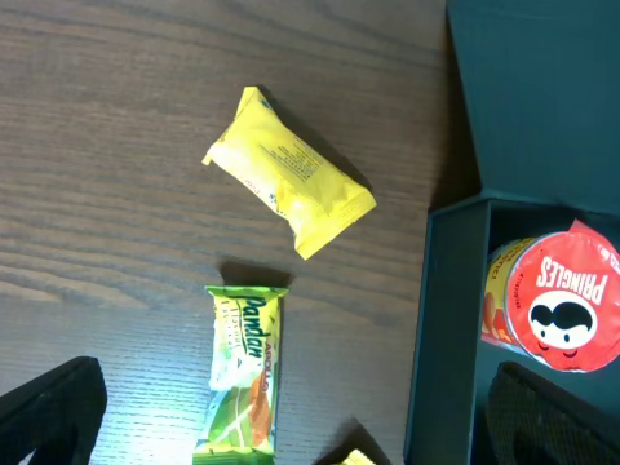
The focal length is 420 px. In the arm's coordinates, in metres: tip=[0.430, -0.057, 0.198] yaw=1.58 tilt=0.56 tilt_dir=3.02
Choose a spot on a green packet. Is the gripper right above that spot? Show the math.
Green packet: pixel (237, 438)
Where the gripper would land: (269, 312)
Error right in the picture ≈ -0.020 m
Error up in the picture ≈ -0.082 m
Picture right, in the arm's axes = (cos(yaw), sin(yaw)) = (cos(1.58), sin(1.58)) = (-0.009, 1.000)
Picture up, in the arm's axes = (-sin(yaw), cos(yaw)) = (-1.000, -0.009)
Move = error right * picture right + error up * picture up = -0.020 * (-0.009, 1.000) + (-0.082) * (-1.000, -0.009) = (0.082, -0.019) m
New position = tip + move = (0.430, -0.057) + (0.082, -0.019) = (0.512, -0.076) m
Distance to move = sqrt(0.082^2 + (-0.019)^2) = 0.084 m
Lined up (within 0.02 m)? 0.084 >= 0.02, so no
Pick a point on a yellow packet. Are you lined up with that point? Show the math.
Yellow packet: pixel (260, 153)
Where the gripper would land: (269, 312)
Error right in the picture ≈ -0.008 m
Error up in the picture ≈ 0.103 m
Picture right, in the arm's axes = (cos(yaw), sin(yaw)) = (cos(1.58), sin(1.58)) = (-0.009, 1.000)
Picture up, in the arm's axes = (-sin(yaw), cos(yaw)) = (-1.000, -0.009)
Move = error right * picture right + error up * picture up = -0.008 * (-0.009, 1.000) + 0.103 * (-1.000, -0.009) = (-0.103, -0.009) m
New position = tip + move = (0.430, -0.057) + (-0.103, -0.009) = (0.327, -0.066) m
Distance to move = sqrt((-0.103)^2 + (-0.009)^2) = 0.103 m
Lined up (within 0.02 m)? 0.103 >= 0.02, so no
